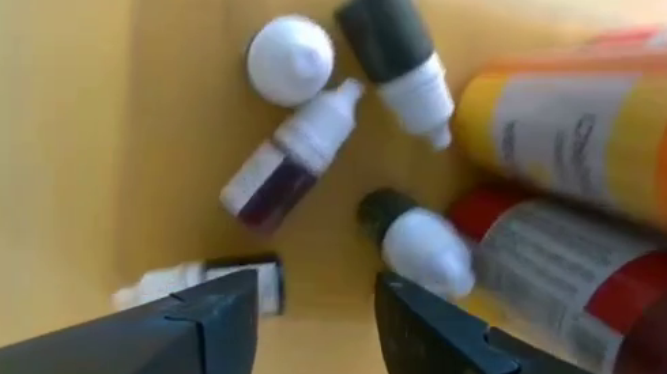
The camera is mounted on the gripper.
1. Suppose the robot is aiming for the white cap at pixel [291, 44] but is positioned above the white-capped bottle at pixel [425, 250] by mistake. To fix this, should it move left or right?
left
2. If this photo were rotated a quarter turn clockwise, would the white-capped bottle at pixel [425, 250] end up above or below the white cap at pixel [291, 44]?
below
